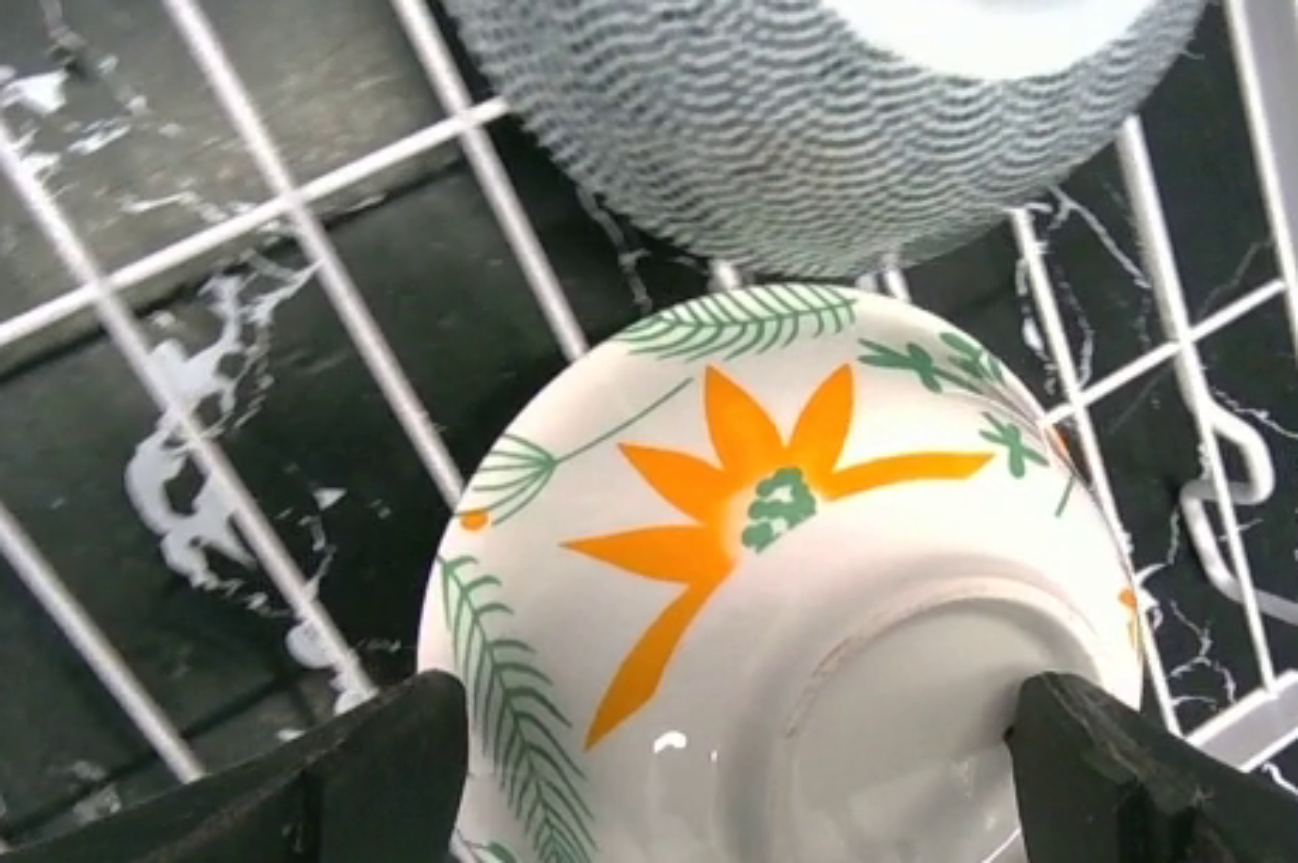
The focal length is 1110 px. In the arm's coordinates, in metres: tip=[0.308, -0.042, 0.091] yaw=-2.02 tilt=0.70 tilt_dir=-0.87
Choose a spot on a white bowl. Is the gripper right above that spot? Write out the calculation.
White bowl: pixel (751, 585)
Where the gripper would land: (740, 693)
Offset right in the picture ≈ -0.001 m
Offset up in the picture ≈ 0.018 m
Picture right, in the arm's axes = (cos(yaw), sin(yaw)) = (cos(-2.02), sin(-2.02)) = (-0.434, -0.901)
Picture up, in the arm's axes = (-sin(yaw), cos(yaw)) = (0.901, -0.434)
Move = offset right × picture right + offset up × picture up = -0.001 × (-0.434, -0.901) + 0.018 × (0.901, -0.434) = (0.017, -0.007) m
Target = tip + move = (0.308, -0.042) + (0.017, -0.007) = (0.325, -0.049) m
Length of the move = √(0.017² + (-0.007)²) = 0.018 m
Lined up (within 0.02 m)? 0.018 < 0.02, so yes
